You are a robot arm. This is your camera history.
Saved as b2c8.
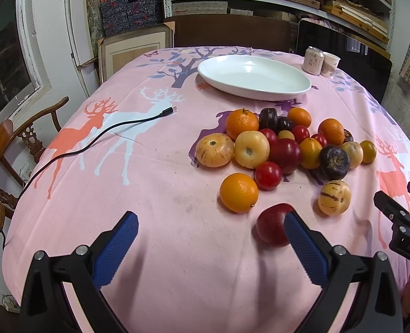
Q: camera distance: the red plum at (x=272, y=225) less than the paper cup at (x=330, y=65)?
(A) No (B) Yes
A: B
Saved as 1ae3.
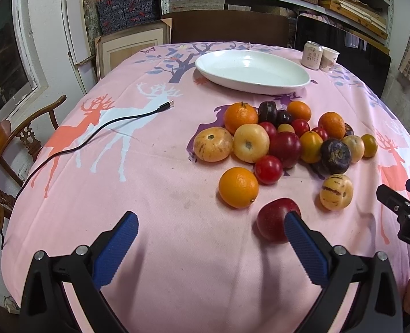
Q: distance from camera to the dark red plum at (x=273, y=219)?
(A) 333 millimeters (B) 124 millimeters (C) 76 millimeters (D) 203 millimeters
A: B
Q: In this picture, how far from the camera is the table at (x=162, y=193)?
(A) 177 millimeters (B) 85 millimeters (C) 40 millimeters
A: A
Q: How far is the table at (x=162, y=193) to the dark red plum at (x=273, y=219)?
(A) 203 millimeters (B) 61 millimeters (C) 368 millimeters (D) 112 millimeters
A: D
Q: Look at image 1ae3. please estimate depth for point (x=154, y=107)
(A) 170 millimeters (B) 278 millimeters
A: B
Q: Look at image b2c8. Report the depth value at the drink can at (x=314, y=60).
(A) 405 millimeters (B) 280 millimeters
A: A
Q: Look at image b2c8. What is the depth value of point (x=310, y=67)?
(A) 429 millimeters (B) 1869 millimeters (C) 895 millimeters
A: A
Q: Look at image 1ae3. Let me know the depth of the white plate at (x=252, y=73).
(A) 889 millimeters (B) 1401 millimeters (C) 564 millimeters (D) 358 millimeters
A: D
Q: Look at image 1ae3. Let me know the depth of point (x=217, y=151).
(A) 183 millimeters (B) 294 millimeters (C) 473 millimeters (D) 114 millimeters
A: A
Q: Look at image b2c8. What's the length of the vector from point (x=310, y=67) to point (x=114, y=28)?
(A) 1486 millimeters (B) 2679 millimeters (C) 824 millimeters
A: A
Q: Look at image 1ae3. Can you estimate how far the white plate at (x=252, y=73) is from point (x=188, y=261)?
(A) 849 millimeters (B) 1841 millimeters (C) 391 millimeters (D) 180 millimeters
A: C
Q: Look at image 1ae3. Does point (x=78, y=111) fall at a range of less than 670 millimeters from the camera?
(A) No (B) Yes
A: B
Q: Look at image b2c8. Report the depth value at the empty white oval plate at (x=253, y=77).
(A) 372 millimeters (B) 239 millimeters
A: A
